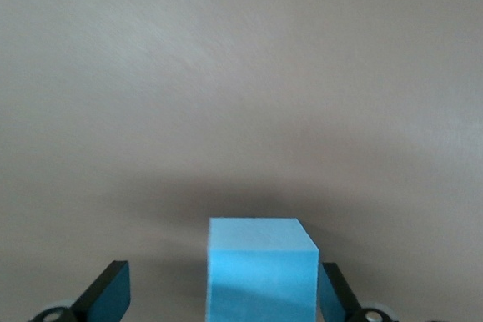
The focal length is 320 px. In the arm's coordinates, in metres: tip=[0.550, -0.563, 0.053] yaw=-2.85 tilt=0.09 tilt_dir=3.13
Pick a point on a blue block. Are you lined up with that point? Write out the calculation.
Blue block: pixel (263, 259)
Spot straight below the gripper: (225, 268)
Gap right in the image ≈ 0.019 m
Gap up in the image ≈ 0.005 m
Image right, in the arm's axes = (cos(yaw), sin(yaw)) = (cos(-2.85), sin(-2.85)) = (-0.958, -0.287)
Image up, in the arm's axes = (-sin(yaw), cos(yaw)) = (0.287, -0.958)
Move = gap right * image right + gap up * image up = 0.019 * (-0.958, -0.287) + 0.005 * (0.287, -0.958) = (-0.017, -0.010) m
Target = tip + move = (0.550, -0.563) + (-0.017, -0.010) = (0.533, -0.573) m
Distance to move = sqrt((-0.017)^2 + (-0.010)^2) = 0.01972 m
Lined up (within 0.02 m)? 0.01972 < 0.02, so yes
